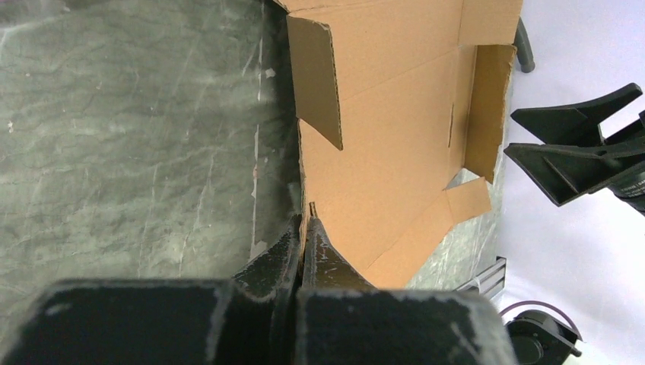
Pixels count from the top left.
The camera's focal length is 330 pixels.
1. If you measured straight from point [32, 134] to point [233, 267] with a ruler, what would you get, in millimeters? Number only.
131
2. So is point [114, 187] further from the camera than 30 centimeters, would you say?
no
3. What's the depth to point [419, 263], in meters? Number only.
0.389
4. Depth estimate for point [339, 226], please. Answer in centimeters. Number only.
27.4
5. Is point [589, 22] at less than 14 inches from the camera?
no
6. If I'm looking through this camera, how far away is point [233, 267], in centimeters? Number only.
22.3
